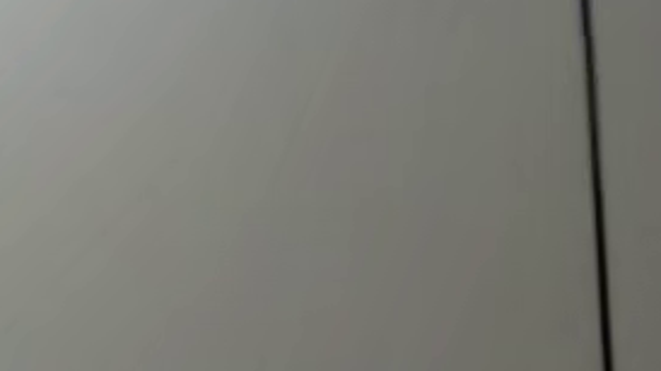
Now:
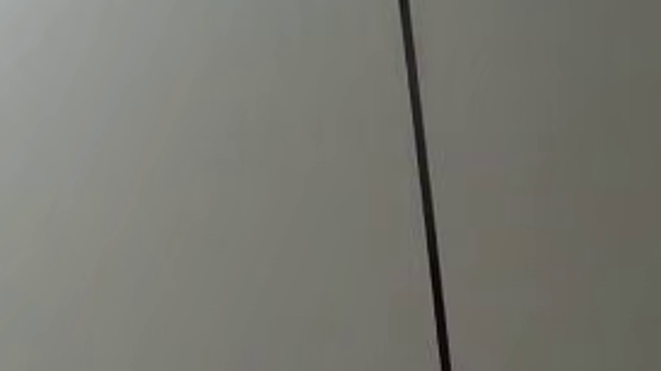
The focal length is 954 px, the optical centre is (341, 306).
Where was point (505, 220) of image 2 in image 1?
out of view
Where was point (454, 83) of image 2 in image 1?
out of view
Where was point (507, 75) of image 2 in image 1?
out of view
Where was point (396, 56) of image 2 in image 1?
out of view
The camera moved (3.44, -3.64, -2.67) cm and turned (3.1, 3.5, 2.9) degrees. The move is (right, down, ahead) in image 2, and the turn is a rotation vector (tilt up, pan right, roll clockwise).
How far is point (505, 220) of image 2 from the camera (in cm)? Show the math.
Same point in image 1: out of view, so can't triangulate
Estimated depth ≈ 39.7 cm
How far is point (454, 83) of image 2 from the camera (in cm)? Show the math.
Same point in image 1: out of view, so can't triangulate
Estimated depth ≈ 40.7 cm
